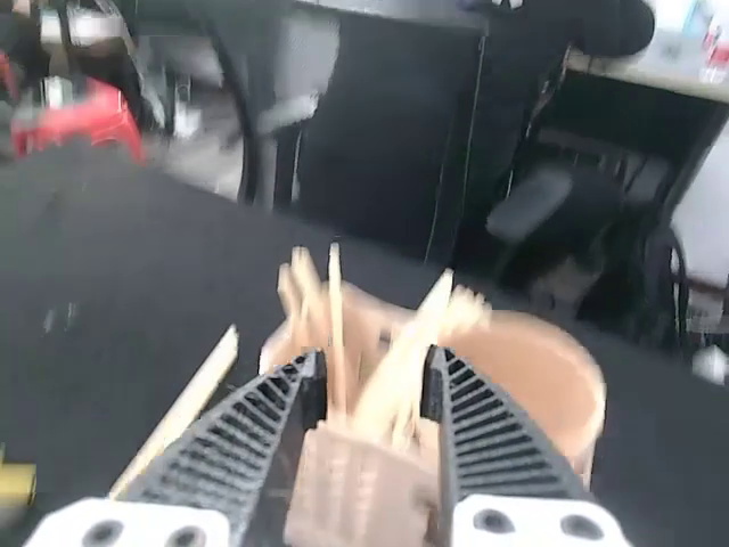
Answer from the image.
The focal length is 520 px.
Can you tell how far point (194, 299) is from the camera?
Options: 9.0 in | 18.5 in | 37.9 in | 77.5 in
18.5 in
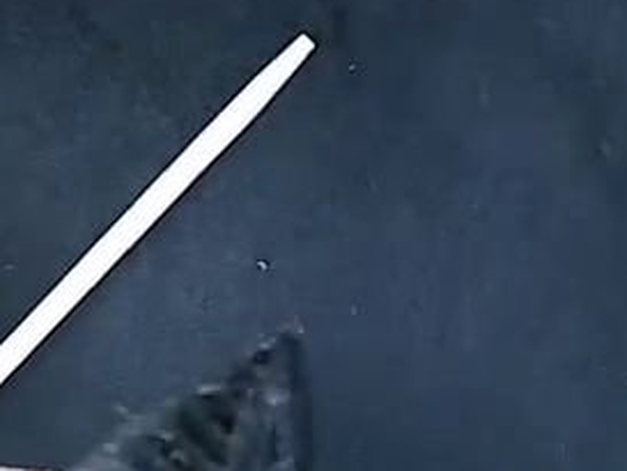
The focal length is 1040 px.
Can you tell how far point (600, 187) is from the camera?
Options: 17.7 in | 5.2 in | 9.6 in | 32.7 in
9.6 in
